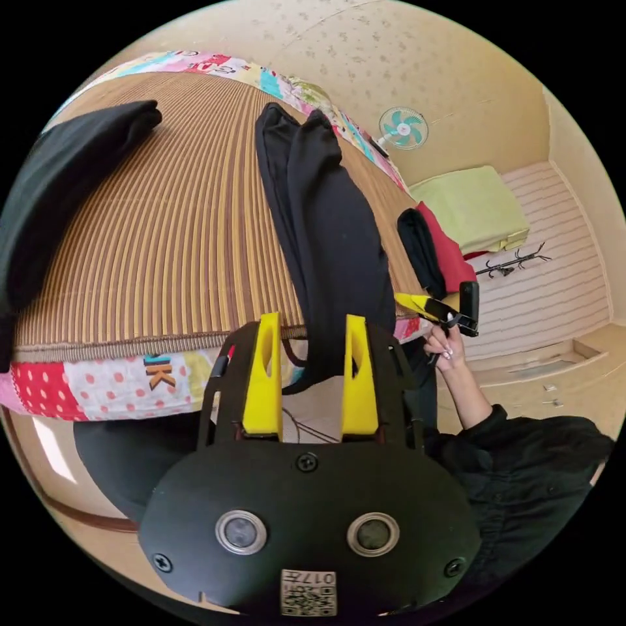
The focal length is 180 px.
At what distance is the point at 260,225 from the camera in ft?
0.676

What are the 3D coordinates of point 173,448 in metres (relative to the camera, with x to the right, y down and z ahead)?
(-0.169, 0.152, 0.142)

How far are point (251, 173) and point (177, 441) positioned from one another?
0.378 meters

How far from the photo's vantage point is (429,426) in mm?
416

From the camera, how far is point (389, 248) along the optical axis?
0.493m

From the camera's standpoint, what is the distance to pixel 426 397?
0.477m

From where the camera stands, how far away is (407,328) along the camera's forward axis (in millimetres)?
495

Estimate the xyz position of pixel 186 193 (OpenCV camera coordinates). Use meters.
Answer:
(-0.149, -0.144, 0.148)

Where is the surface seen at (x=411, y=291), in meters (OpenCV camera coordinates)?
(0.297, -0.088, 0.527)

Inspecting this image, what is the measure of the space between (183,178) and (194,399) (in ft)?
0.815

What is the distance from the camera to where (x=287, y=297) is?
208 millimetres

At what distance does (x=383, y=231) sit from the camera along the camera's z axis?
0.499 meters

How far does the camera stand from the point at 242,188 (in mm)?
197

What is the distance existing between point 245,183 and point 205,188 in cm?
6.0

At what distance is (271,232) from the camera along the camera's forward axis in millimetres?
214

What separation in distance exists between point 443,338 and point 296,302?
1.013 feet
